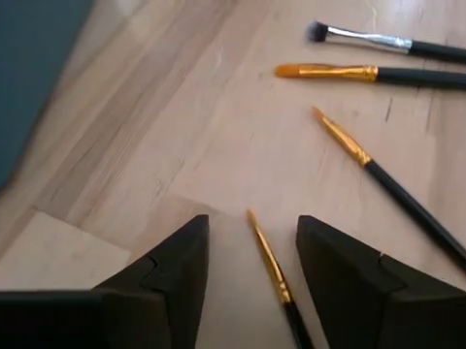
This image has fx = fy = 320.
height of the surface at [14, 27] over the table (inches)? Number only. 1.5
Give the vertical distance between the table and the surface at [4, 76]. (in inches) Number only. 1.2
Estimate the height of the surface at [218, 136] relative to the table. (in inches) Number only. 0.0
